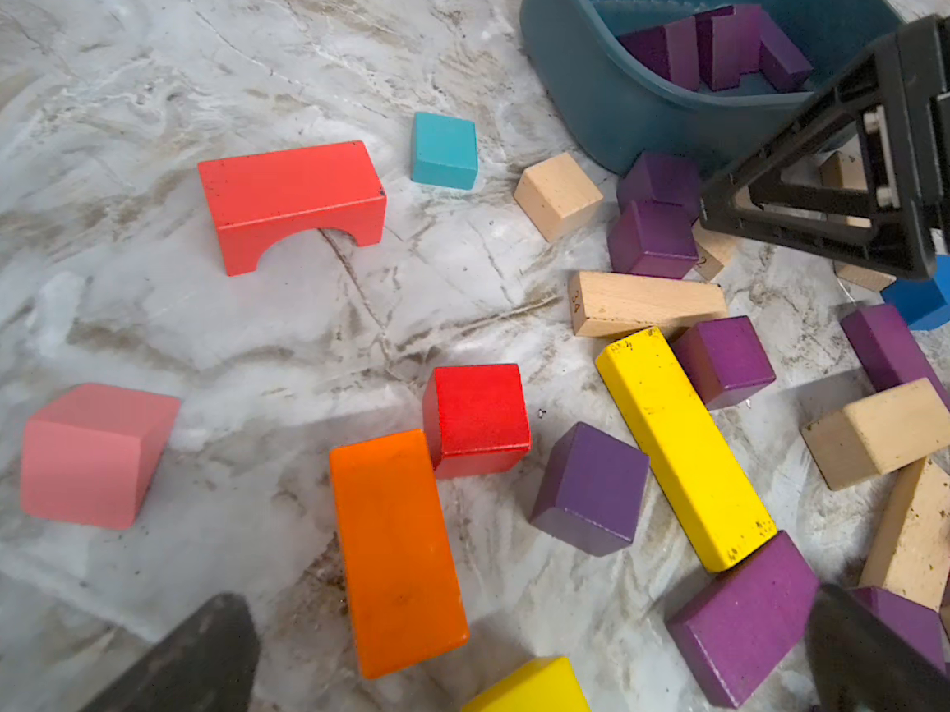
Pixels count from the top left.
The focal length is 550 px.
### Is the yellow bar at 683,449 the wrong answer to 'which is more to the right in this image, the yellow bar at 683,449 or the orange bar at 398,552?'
No

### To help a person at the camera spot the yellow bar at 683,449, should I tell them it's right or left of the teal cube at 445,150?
Right

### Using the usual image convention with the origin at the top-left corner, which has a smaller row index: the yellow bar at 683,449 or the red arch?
The red arch

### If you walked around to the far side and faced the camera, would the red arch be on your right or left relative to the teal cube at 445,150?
Right

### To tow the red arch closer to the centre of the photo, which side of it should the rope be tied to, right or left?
Right

